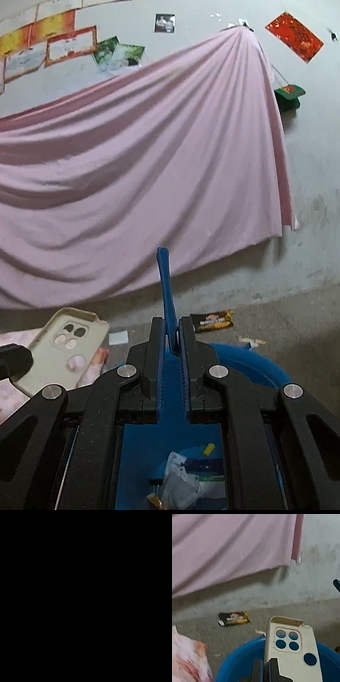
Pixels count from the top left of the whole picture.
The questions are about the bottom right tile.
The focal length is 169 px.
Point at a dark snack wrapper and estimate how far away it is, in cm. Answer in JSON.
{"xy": [233, 618], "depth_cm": 120.2}
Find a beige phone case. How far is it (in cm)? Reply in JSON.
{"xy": [295, 655], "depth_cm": 13.9}
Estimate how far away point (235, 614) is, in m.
1.241
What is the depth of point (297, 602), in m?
1.541
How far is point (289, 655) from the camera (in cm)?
13.8
